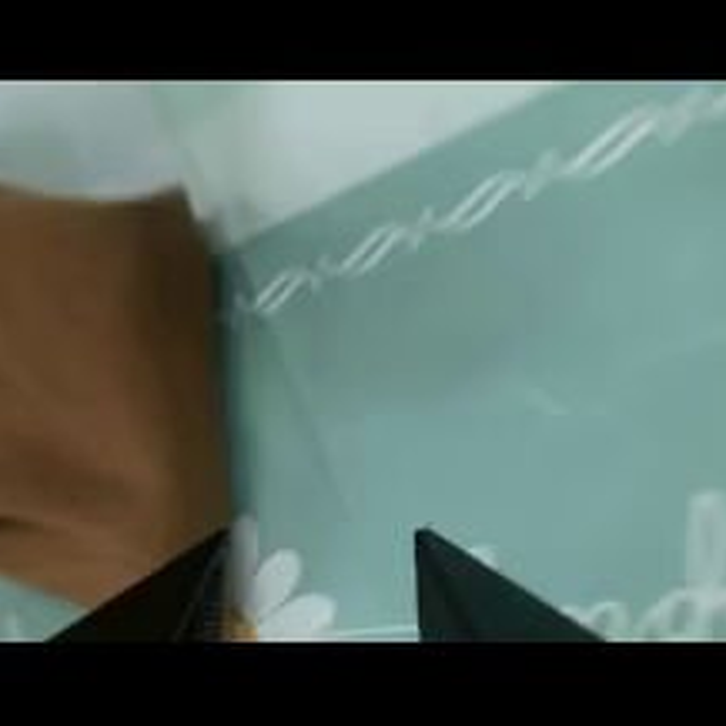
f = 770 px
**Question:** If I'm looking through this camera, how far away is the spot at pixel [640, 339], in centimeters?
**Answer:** The depth is 19.2 centimeters.

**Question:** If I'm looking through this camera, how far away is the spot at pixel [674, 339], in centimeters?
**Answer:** The depth is 18.9 centimeters.

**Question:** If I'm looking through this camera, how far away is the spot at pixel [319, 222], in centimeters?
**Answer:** The depth is 23.2 centimeters.

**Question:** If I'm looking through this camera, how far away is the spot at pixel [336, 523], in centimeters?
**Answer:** The depth is 25.3 centimeters.

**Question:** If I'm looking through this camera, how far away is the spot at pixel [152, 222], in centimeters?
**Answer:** The depth is 24.6 centimeters.

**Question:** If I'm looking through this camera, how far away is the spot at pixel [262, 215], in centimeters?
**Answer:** The depth is 24.2 centimeters.

